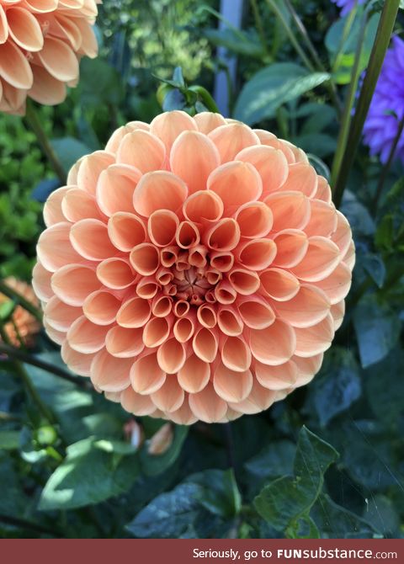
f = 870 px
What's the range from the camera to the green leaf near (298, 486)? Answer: 311mm
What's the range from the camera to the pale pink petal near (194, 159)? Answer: 288mm
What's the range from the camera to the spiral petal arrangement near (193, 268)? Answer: 313mm
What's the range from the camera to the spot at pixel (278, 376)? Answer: 294mm
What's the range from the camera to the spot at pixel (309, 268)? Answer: 294mm
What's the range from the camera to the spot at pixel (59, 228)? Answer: 296mm
